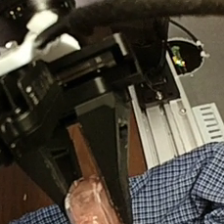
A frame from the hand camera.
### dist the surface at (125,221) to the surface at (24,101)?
10.8 cm

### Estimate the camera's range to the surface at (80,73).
16.9 cm

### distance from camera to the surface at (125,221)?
17.8 cm

